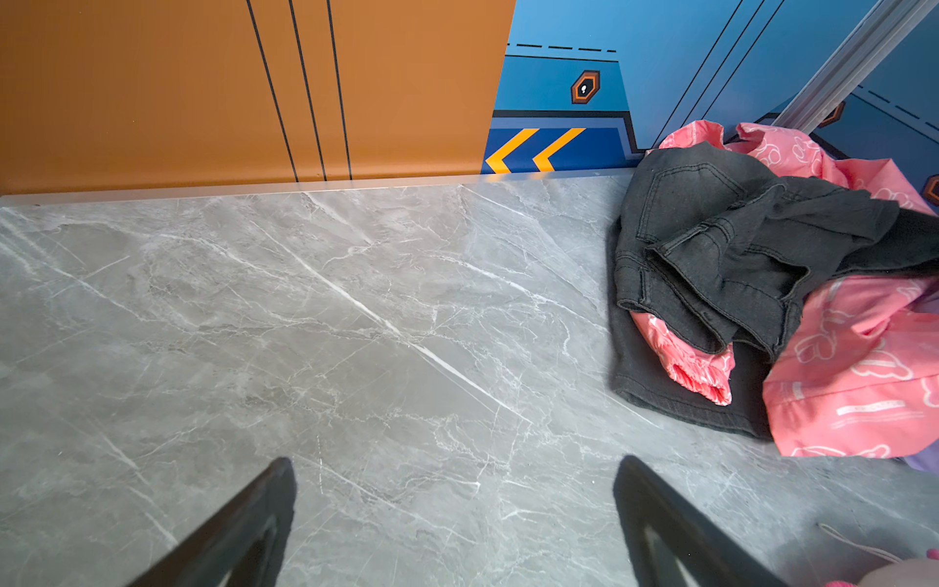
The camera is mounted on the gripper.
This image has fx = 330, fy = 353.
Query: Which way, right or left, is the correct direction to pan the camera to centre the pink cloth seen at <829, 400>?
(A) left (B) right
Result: (B)
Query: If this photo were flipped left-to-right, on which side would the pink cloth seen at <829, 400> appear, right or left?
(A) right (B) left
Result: (B)
